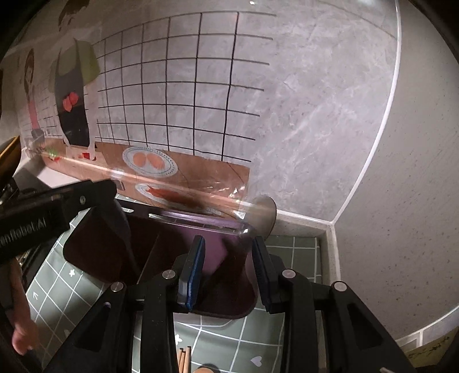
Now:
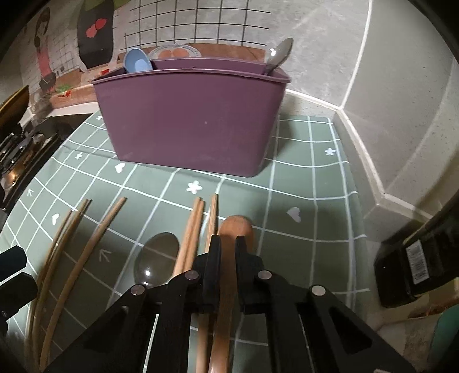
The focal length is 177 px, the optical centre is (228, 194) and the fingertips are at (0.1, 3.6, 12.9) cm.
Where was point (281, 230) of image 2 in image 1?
[244, 370]
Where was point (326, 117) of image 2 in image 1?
[314, 237]
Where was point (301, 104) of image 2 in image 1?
[288, 227]
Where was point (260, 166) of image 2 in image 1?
[234, 316]
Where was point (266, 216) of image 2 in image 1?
[233, 363]
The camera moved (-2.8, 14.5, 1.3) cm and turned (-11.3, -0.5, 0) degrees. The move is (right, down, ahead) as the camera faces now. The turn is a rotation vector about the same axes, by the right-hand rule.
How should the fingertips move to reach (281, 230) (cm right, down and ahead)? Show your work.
In image 1: (244, 370)
Lens distortion: too large to triangulate
Estimated depth ≈ 14.9 cm
Right of the camera ≈ 4.7 cm
Down from the camera ≈ 3.1 cm
Offset = (right, down, depth) − fingertips = (4.7, 3.1, 14.9) − (0.1, 3.6, 12.9) = (4.6, -0.5, 2.0) cm
Would closing now pinch that exact spot? no
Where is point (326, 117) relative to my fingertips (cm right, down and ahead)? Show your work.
In image 1: (314, 237)
Lens distortion: too large to triangulate
Estimated depth ≈ 24.2 cm
Right of the camera ≈ 16.4 cm
Down from the camera ≈ -12.9 cm
Offset = (right, down, depth) − fingertips = (16.4, -12.9, 24.2) − (0.1, 3.6, 12.9) = (16.3, -16.5, 11.3) cm
Would closing now pinch that exact spot? no
